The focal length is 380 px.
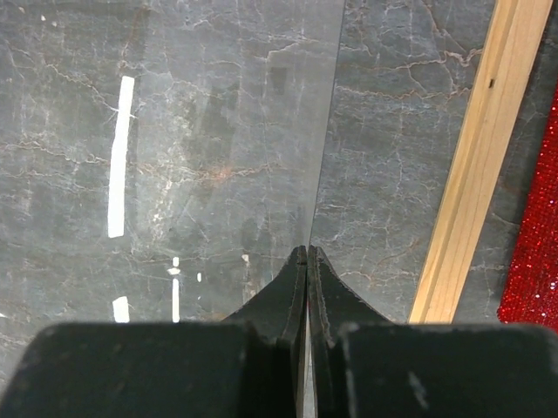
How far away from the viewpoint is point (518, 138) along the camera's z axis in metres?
0.192

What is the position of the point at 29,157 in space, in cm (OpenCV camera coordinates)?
(-16.1, -3.4, 25.8)

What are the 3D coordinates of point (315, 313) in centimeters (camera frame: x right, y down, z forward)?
(0.8, 2.4, 8.5)

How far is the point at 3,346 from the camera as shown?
306mm

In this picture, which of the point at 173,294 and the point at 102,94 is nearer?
the point at 102,94

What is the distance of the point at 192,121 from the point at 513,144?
0.599ft

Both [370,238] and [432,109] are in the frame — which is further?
[370,238]

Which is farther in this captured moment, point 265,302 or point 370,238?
point 370,238

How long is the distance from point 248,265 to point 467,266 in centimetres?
13.2

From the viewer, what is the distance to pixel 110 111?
237 mm

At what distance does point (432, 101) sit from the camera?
197 mm

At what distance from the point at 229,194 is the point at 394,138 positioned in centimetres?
10.4

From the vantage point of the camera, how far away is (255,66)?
0.212m

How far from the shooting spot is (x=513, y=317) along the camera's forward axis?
19.2cm

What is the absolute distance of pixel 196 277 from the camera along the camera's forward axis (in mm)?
256

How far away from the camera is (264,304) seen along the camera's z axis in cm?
8.8

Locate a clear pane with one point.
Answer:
(205,131)

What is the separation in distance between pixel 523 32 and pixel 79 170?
0.265 meters
